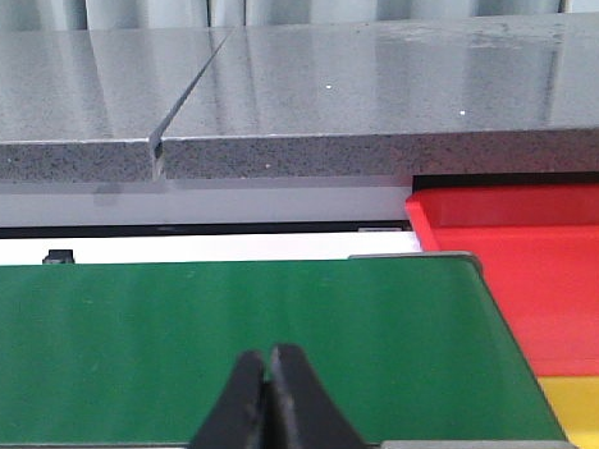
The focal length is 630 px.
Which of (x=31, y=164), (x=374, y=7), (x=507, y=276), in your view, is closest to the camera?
(x=507, y=276)

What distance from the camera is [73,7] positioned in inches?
43.46

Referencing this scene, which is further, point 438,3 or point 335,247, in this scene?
point 438,3

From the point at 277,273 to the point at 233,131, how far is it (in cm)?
19.8

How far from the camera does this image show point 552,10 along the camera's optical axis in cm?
110.8

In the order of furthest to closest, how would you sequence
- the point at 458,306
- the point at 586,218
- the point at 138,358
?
the point at 586,218 > the point at 458,306 > the point at 138,358

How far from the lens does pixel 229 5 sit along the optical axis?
1080mm

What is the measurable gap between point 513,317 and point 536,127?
166mm

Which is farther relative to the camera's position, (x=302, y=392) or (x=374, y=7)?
(x=374, y=7)

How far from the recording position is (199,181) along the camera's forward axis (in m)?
0.549

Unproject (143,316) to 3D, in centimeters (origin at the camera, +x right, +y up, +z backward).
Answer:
(-8.4, -5.0, -33.6)

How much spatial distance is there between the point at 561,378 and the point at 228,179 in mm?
302

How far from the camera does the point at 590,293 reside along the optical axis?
0.476 metres

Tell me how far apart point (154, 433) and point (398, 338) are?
127 millimetres

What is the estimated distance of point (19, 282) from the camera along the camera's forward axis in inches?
14.54

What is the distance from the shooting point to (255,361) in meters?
0.110

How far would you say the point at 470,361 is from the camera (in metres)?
0.300

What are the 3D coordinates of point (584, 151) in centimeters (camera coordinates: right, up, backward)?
(22.7, 5.8, -52.3)

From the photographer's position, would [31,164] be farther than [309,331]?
Yes

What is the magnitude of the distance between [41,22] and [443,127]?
89.1 cm

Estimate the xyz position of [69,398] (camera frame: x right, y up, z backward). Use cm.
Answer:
(-10.3, -7.8, -28.0)

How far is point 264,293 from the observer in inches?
13.94

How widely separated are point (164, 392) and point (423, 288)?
15.5cm
